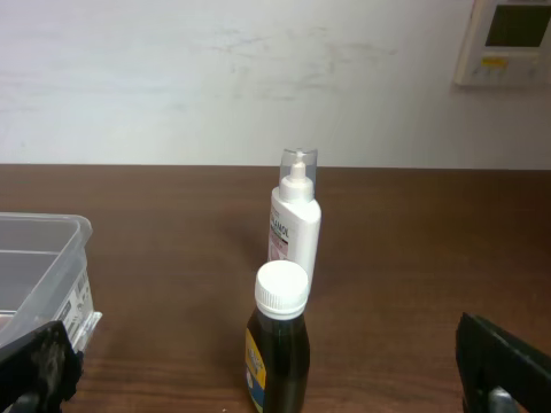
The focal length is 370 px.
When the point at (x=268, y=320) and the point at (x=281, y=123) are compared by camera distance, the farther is the point at (x=281, y=123).
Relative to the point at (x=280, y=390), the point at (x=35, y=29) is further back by 27.9 centimetres.
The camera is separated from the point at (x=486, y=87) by 58.8 centimetres.
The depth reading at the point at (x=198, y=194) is 52.7 centimetres.
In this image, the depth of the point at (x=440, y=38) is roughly 54.8 centimetres.
